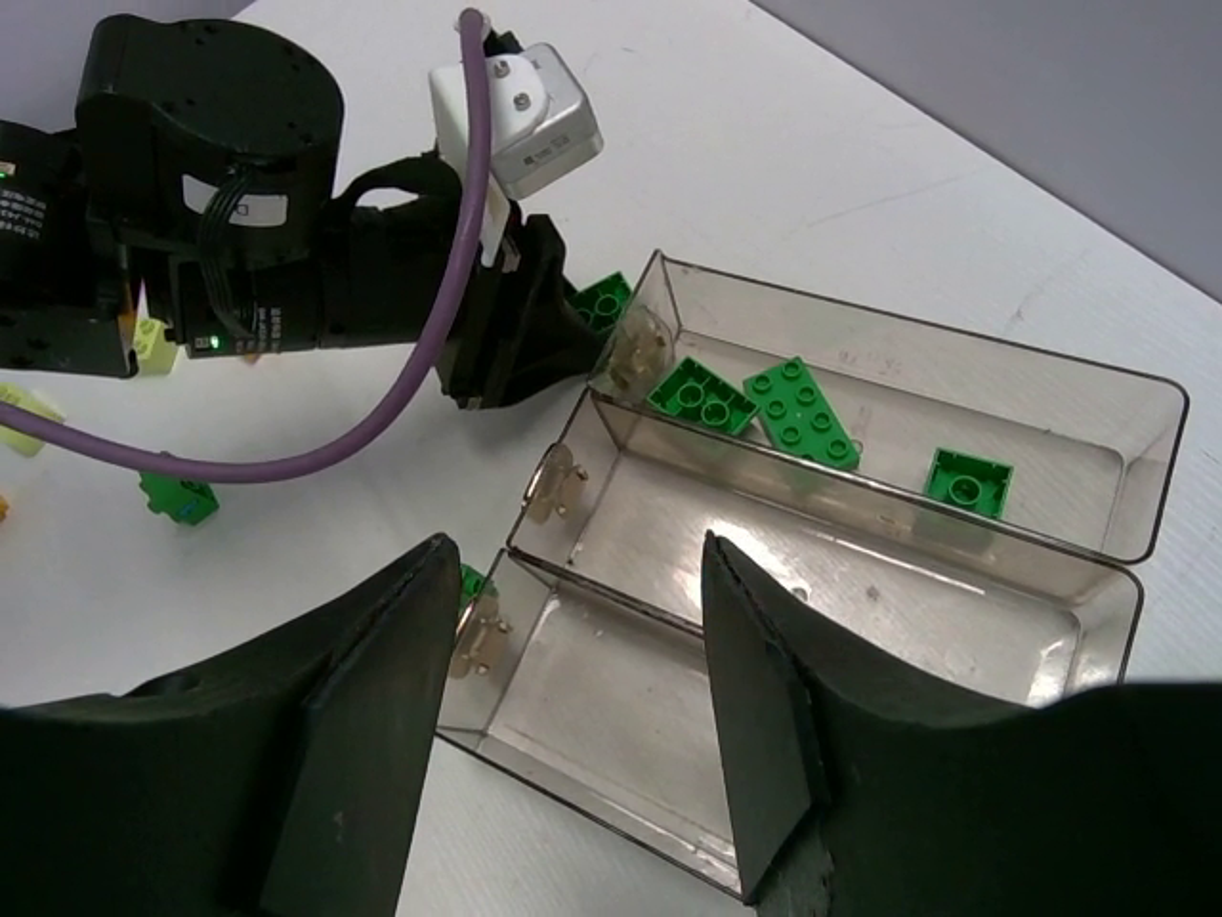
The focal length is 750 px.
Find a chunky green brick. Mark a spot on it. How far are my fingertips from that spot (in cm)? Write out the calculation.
Where the fingertips would meet: at (579, 553), depth: about 14.9 cm
Chunky green brick: at (694, 392), depth: about 37.3 cm
Forward = object depth - fingertip depth = 37.3 - 14.9 = 22.4 cm
Right of the fingertips: about 4.7 cm
Down from the fingertips: about -5.5 cm
Total distance = sqrt(forward^2 + right^2 + down^2) = sqrt(22.4^2 + 4.7^2 + (-5.5)^2) = 23.5 cm
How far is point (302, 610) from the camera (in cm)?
40.0
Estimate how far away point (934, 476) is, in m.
0.327
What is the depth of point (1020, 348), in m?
0.302
